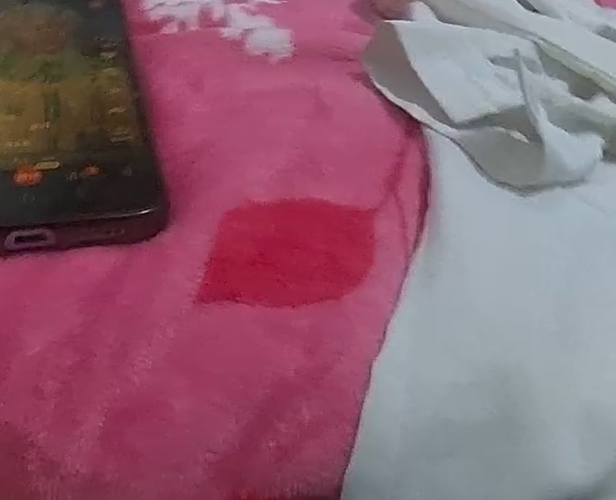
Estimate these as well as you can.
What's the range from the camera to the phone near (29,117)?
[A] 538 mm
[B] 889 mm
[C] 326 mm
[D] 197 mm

[D] 197 mm

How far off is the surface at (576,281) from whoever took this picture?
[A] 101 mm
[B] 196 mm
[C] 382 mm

[B] 196 mm

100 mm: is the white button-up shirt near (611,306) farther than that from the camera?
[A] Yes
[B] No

[A] Yes

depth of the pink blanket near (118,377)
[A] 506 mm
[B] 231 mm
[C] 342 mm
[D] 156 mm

[D] 156 mm

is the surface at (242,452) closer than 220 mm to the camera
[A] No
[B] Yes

[B] Yes

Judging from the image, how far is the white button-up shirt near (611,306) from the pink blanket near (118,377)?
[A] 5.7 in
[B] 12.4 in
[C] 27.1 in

[A] 5.7 in

